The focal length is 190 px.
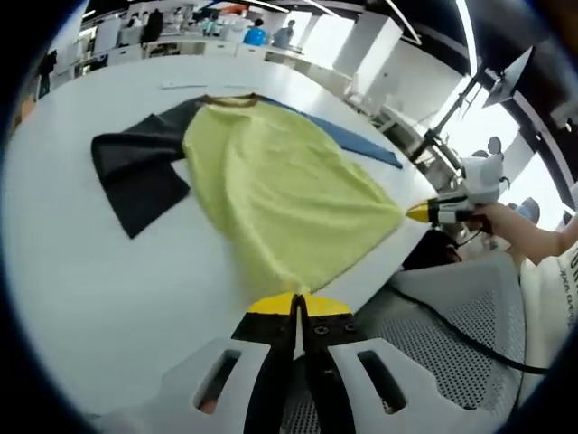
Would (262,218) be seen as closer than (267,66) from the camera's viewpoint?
Yes

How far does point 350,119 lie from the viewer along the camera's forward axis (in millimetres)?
591

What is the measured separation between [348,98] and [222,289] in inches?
146.45

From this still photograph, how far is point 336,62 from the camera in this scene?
3.215 metres

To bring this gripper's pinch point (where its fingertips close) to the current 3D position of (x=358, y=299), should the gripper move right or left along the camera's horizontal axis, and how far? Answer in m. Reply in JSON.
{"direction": "right", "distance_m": 0.071}

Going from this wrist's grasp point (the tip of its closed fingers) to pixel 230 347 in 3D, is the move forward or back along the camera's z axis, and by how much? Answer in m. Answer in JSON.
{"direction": "back", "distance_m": 0.069}

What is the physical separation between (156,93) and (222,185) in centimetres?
36.2

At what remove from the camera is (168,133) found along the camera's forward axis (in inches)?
8.92

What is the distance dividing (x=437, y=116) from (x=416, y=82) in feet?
2.858

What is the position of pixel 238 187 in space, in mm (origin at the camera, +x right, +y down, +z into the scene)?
(-68, -31, 217)

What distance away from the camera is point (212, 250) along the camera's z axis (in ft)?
0.544

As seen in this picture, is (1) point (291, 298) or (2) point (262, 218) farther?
(2) point (262, 218)

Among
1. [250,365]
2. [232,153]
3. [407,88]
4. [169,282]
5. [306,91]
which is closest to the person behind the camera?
[250,365]

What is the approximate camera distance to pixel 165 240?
0.150 meters

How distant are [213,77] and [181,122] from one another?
0.335 metres

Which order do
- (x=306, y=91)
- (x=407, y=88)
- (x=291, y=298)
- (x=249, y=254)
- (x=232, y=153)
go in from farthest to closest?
(x=407, y=88)
(x=306, y=91)
(x=232, y=153)
(x=249, y=254)
(x=291, y=298)

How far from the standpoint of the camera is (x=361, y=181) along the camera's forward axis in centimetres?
32.5

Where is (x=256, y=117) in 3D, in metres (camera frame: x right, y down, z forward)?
(-0.077, -0.186, 0.331)

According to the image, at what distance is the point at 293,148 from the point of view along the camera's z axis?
31.8cm

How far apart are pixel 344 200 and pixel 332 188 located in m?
0.027

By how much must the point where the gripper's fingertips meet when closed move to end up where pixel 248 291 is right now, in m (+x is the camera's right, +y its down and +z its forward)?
(-0.040, 0.018, 0.031)

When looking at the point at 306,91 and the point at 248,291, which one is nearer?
the point at 248,291

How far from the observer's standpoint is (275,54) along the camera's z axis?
1.975 metres

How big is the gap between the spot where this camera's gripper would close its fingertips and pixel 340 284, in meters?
0.091

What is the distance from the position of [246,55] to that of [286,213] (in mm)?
2454

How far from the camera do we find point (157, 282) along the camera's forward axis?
0.125 m

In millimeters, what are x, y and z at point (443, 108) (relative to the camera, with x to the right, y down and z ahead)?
(3064, -2204, 2651)
